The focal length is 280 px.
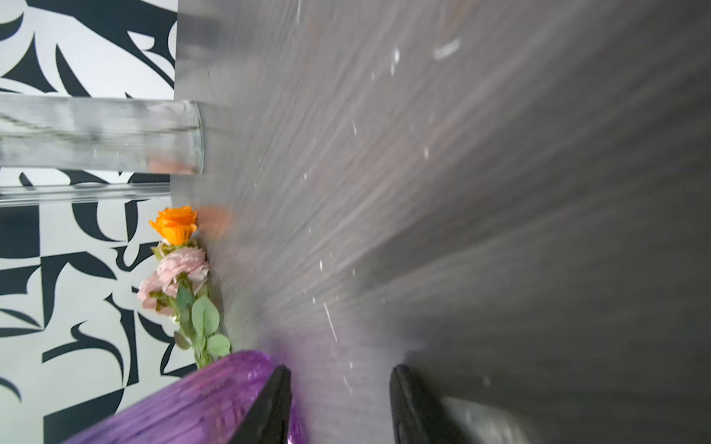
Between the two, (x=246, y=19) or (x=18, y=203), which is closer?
(x=246, y=19)

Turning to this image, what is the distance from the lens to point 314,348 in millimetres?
150

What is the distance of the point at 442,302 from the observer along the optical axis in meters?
0.081

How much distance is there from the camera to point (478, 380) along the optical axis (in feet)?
0.243

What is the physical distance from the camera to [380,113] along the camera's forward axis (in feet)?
0.302

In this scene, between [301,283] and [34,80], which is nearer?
[301,283]

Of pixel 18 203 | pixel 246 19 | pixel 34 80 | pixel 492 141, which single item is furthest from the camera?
pixel 18 203

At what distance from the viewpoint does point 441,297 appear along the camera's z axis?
0.081 metres

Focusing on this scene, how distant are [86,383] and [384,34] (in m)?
0.934

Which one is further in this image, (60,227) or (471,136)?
(60,227)

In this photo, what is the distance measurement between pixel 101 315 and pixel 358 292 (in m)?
0.873

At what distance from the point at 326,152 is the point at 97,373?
881mm

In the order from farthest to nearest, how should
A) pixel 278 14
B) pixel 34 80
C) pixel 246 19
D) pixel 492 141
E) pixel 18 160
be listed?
pixel 34 80, pixel 18 160, pixel 246 19, pixel 278 14, pixel 492 141

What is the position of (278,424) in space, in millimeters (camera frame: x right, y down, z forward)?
(-21, 52, 76)

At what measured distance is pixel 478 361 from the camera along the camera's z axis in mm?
73

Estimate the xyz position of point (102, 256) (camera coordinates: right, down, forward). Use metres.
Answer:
(-0.664, 0.084, 0.715)

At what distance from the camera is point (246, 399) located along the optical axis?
17.3 centimetres

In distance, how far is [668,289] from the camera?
0.150 feet

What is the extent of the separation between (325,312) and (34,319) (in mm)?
881

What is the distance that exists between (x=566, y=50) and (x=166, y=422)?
21.9cm

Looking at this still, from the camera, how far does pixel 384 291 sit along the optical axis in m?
0.100

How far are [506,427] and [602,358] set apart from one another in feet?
0.096

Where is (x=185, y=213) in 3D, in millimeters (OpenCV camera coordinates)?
(-276, -13, 444)
